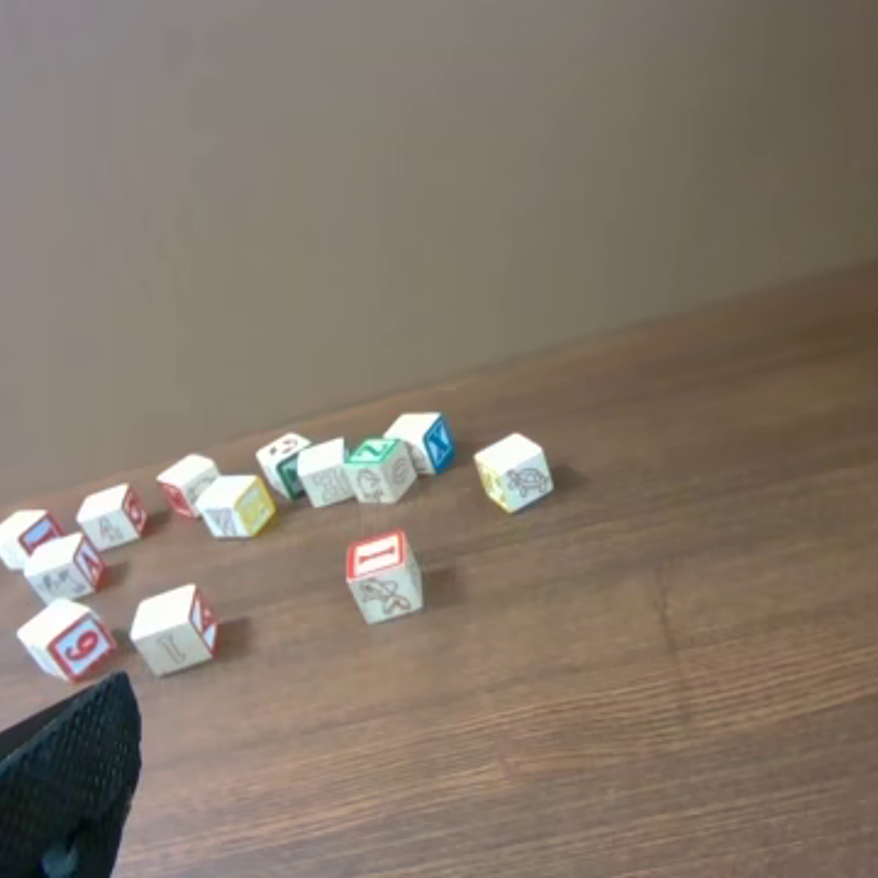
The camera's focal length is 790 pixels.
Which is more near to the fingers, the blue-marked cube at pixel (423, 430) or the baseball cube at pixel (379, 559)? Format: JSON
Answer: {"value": "baseball cube"}
